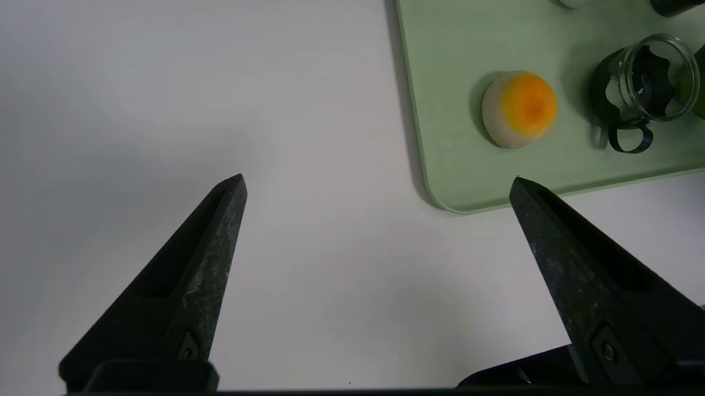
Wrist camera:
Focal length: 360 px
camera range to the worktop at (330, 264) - 28.7 cm
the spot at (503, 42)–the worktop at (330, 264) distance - 25.5 cm
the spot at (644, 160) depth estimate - 35.4 cm
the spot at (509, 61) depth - 32.6 cm
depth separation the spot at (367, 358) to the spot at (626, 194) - 6.0 cm
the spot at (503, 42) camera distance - 32.5 cm
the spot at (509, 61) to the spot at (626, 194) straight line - 17.9 cm
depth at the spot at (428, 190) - 29.6 cm
